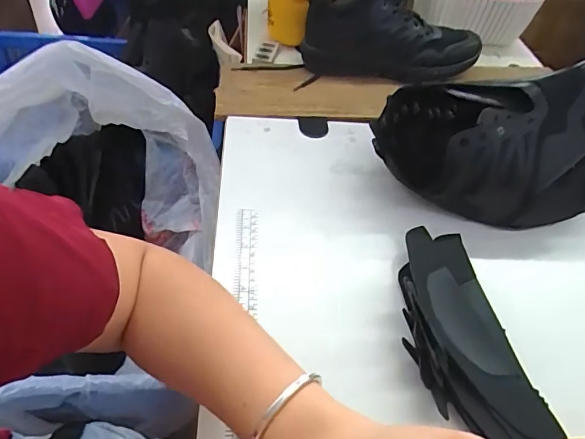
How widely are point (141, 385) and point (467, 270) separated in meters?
0.395

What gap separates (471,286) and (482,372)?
87 mm

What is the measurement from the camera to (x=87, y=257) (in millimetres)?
280

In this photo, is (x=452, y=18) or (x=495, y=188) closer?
(x=495, y=188)

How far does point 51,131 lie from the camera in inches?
28.09

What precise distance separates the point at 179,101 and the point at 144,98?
2.18 inches

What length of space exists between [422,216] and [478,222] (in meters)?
0.060

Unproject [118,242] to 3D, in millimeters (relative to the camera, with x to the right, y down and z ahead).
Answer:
(-138, 18, 348)

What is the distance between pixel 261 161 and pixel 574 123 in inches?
13.50

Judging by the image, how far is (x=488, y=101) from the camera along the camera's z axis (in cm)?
45.4

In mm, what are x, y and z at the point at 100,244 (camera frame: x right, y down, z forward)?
(-131, 16, 299)

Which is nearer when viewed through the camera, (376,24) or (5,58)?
(376,24)

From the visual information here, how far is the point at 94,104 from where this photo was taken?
0.670 meters

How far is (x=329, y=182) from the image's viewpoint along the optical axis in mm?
530

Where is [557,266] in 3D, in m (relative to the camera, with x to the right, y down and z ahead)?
(0.277, 0.048, 0.475)

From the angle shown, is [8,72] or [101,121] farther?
[101,121]

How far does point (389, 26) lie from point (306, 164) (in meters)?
0.258

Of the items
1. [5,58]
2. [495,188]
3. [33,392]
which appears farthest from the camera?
[5,58]

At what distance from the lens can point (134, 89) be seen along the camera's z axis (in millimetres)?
639

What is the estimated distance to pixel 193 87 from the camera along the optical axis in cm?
85.8

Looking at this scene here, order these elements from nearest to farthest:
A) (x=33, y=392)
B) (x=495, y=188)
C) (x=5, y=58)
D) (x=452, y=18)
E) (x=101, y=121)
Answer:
(x=495, y=188)
(x=33, y=392)
(x=101, y=121)
(x=452, y=18)
(x=5, y=58)

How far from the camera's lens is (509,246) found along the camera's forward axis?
1.601 feet

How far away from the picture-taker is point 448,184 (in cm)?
45.4
